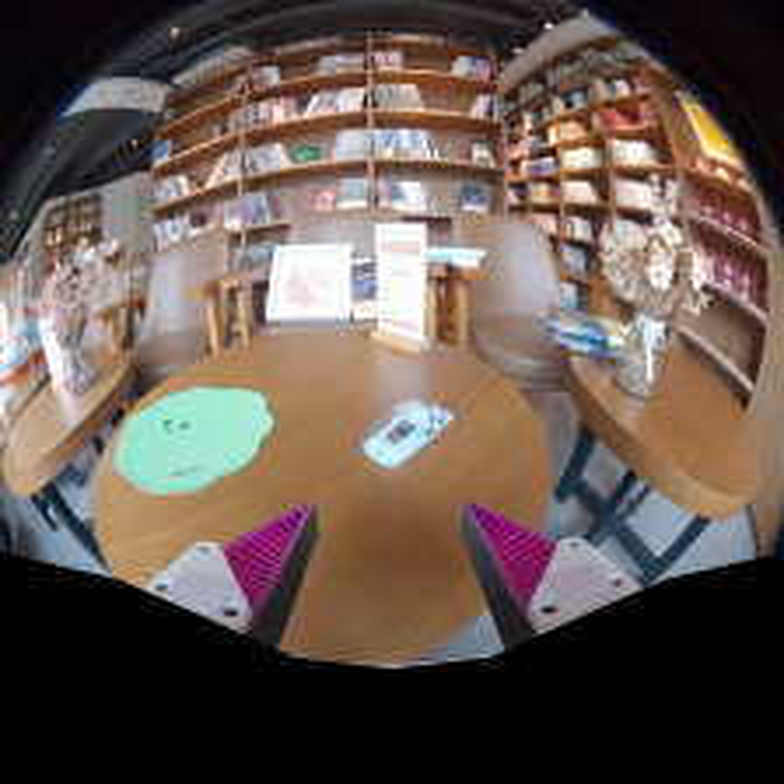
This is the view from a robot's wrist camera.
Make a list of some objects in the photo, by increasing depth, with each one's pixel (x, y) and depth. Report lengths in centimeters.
1. green placemat: [190, 439]; 31.4 cm
2. glass vase: [638, 365]; 38.3 cm
3. white sign stand: [400, 250]; 47.4 cm
4. book: [610, 334]; 53.0 cm
5. brown leather chair: [169, 337]; 97.7 cm
6. white framed picture: [306, 281]; 101.5 cm
7. brown leather chair: [355, 229]; 105.2 cm
8. brown leather chair: [509, 309]; 110.2 cm
9. book: [481, 152]; 153.7 cm
10. book: [309, 152]; 158.4 cm
11. book: [474, 197]; 174.9 cm
12. book: [323, 197]; 181.6 cm

